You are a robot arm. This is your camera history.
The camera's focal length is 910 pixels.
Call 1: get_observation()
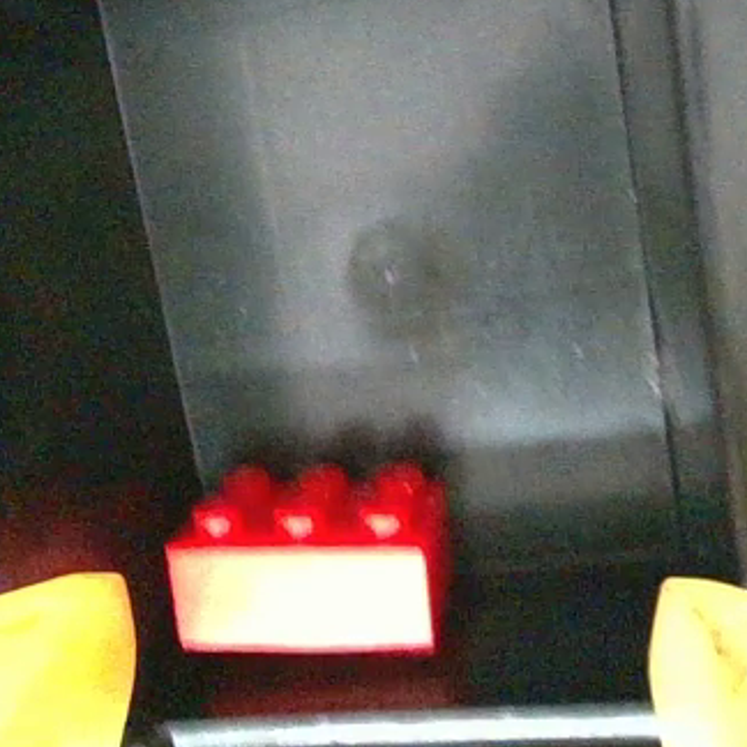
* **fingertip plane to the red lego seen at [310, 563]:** 54 mm
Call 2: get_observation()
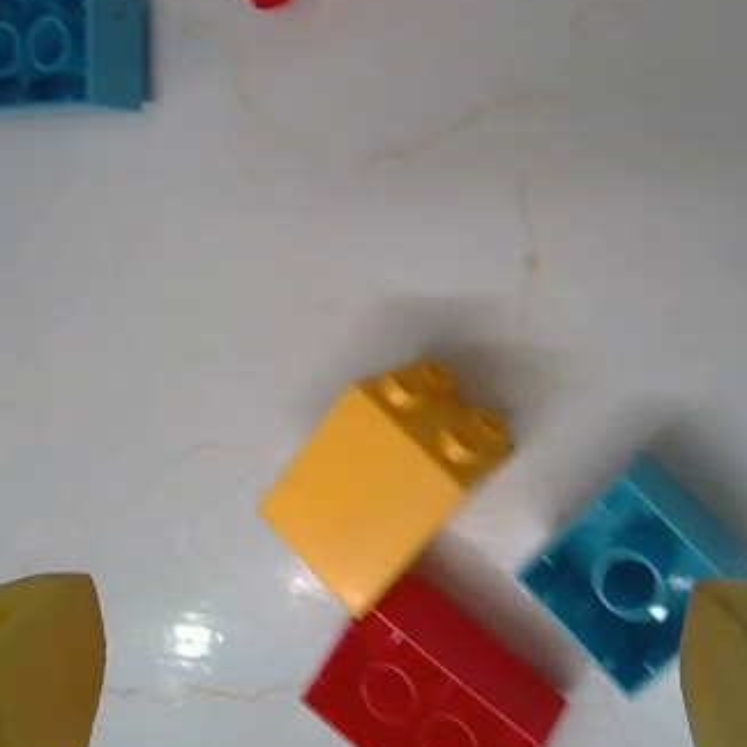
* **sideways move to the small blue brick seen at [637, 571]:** right: 47 mm
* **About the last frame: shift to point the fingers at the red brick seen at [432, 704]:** right: 9 mm, then down: 90 mm
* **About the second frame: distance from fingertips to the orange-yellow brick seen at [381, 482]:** 86 mm
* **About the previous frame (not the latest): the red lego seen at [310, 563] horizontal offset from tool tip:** left: 14 mm
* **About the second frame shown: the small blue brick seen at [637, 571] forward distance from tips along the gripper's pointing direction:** 63 mm
